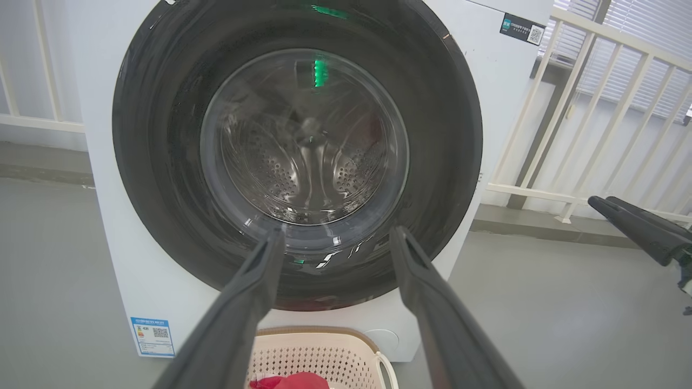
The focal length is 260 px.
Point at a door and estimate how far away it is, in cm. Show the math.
Pixel: (162, 161)
Edge pixels: (115, 155), (478, 155)
Size in pixels = 478 - 115 = 363 px
Real size: about 48.4 cm
Depth = focal length * real size / size in pixels = 260 * 48.4 / 363 = 34.7 cm
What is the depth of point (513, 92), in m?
0.39
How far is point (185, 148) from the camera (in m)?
0.36
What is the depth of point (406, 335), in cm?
58.5
